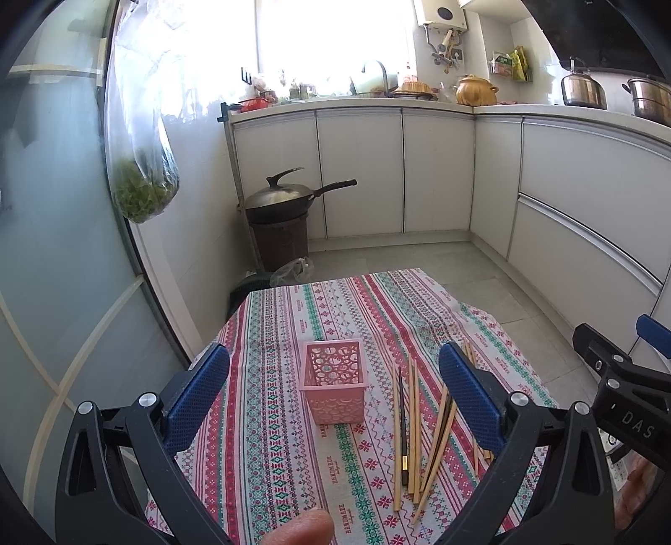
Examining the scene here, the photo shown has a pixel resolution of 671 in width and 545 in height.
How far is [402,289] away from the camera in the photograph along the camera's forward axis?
574 mm

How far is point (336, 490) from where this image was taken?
0.228m

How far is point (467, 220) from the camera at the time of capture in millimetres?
1295

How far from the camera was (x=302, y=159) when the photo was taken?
3.666 ft

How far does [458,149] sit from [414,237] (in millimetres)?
532

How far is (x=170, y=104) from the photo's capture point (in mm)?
504

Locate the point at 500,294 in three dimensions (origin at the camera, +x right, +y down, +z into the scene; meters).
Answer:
(0.692, 0.087, 0.930)

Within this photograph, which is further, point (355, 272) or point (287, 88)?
point (287, 88)

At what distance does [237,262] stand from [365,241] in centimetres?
65.5

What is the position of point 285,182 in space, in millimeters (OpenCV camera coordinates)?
(-240, -437, 1166)

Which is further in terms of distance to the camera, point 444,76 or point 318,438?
point 444,76

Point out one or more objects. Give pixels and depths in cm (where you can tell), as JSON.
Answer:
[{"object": "striped tablecloth", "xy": [293, 461], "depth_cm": 26.6}, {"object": "bench", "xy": [268, 335], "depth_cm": 48.1}, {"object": "lidded wok", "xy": [281, 198], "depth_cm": 92.9}, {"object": "pink basket", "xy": [334, 380]}, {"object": "chopsticks", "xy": [412, 425], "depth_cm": 29.5}]

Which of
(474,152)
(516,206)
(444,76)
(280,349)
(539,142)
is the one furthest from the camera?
(444,76)

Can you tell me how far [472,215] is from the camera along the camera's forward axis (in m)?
1.265

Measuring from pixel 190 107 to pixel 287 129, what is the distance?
50.4cm

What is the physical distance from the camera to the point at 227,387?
0.375 metres

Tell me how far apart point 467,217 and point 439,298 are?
98.4 centimetres

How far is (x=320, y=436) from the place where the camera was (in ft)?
0.983
